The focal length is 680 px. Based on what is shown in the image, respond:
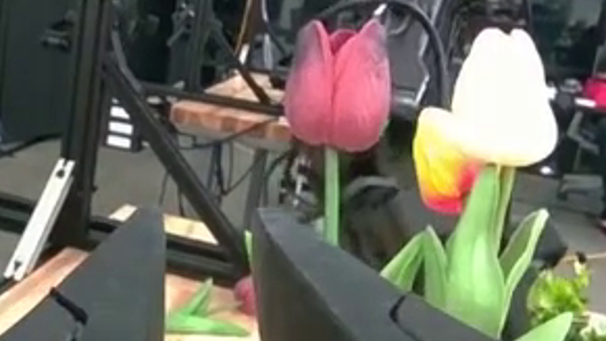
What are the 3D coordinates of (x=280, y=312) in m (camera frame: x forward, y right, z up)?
(0.092, -0.003, -0.019)

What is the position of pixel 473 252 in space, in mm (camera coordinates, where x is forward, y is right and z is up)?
(238, 53, -26)

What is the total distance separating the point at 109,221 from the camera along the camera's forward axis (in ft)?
2.665

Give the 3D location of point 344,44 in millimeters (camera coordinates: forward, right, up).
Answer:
(250, 14, 46)

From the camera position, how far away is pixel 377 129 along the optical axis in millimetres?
249

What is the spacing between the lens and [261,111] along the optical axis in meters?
1.818

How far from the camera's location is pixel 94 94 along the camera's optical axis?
0.729m

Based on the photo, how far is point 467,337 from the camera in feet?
0.234

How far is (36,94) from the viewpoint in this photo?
10.974ft

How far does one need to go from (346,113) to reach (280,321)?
15.4 cm

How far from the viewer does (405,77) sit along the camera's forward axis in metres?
0.535

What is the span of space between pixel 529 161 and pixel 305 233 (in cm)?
15.8

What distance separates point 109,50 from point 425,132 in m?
0.518

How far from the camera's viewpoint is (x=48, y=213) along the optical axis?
712 mm

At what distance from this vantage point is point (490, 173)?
0.241m

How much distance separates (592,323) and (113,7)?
0.526 m

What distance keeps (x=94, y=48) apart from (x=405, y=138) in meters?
0.402
